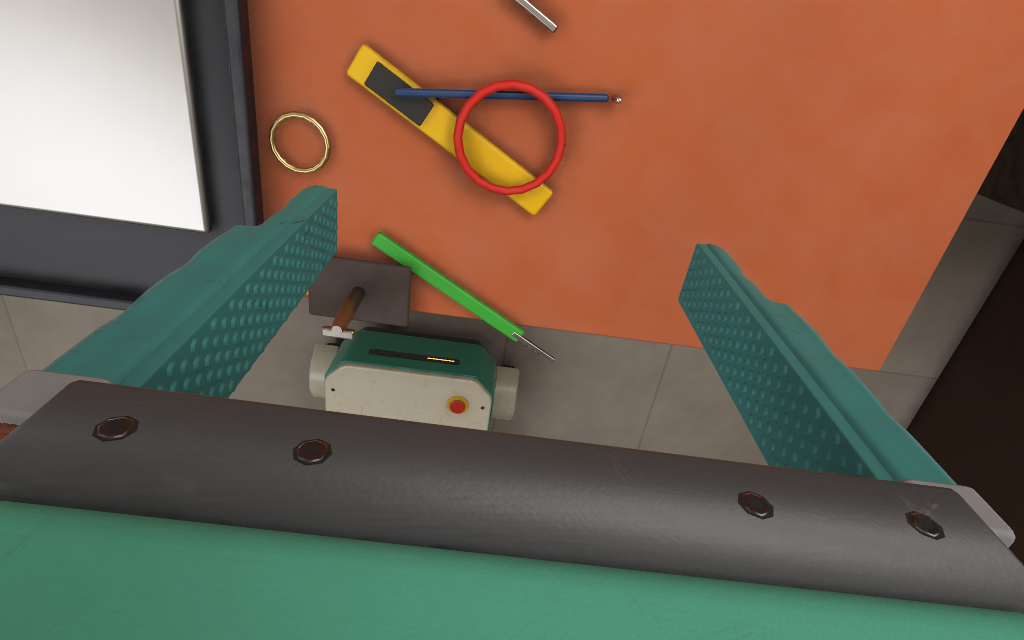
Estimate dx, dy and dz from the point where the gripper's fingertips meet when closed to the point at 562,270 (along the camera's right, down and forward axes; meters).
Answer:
(0.043, -0.017, 0.293)

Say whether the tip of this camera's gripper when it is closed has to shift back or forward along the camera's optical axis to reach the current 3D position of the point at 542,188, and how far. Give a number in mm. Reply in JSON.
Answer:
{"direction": "forward", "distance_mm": 250}

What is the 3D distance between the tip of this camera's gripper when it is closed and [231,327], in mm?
107

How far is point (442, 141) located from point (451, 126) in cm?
1.4

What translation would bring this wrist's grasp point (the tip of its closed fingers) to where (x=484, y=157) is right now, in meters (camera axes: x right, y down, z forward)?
(-0.023, -0.102, 0.239)

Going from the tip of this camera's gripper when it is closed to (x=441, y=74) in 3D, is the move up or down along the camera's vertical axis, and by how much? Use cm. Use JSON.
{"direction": "up", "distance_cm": 15.8}

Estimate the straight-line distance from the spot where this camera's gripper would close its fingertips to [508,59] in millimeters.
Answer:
269

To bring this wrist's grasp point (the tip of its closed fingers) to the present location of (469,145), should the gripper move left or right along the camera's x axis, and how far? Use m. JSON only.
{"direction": "left", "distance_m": 0.035}

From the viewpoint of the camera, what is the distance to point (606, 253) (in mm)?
491

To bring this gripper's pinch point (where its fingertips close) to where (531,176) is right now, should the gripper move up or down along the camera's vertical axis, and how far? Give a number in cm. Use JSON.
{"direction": "up", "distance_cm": 8.9}

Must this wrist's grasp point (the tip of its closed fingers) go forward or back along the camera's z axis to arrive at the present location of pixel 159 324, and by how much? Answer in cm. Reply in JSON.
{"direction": "back", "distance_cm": 9.8}

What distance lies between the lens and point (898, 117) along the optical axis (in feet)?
1.424

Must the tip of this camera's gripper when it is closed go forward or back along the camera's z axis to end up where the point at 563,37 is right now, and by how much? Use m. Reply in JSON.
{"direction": "forward", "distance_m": 0.204}

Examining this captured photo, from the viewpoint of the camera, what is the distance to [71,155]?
1.453 ft

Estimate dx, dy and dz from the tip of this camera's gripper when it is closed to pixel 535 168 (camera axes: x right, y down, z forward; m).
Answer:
(0.018, -0.096, 0.250)

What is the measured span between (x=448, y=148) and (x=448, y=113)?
26 mm

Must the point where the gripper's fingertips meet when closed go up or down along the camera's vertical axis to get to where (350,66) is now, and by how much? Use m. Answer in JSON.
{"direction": "up", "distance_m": 0.160}

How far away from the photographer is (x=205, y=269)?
13.1 cm

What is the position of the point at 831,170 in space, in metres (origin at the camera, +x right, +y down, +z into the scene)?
(0.257, -0.120, 0.454)

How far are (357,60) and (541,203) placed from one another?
174mm
